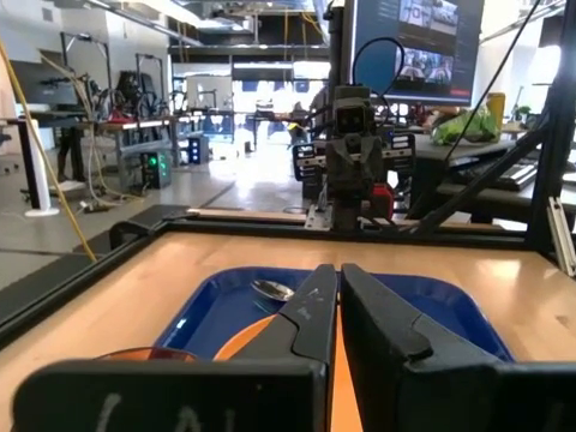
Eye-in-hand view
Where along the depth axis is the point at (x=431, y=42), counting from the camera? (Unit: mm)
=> about 1220mm
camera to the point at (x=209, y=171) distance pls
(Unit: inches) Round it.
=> about 230in
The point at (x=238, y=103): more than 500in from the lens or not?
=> no
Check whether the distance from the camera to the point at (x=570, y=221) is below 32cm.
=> no
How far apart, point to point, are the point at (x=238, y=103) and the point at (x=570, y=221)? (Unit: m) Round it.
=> about 5.18m
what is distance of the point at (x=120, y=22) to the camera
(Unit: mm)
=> about 5380mm
